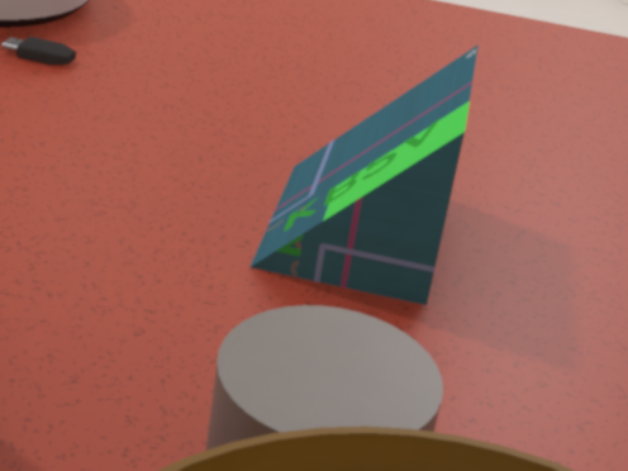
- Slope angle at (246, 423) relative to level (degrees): 90°
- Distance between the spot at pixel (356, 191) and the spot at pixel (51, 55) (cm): 16.5 centimetres
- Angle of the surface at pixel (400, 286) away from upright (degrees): 0°
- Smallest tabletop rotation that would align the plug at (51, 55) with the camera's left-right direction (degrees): 13°
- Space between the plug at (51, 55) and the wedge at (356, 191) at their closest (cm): 10.4 centimetres
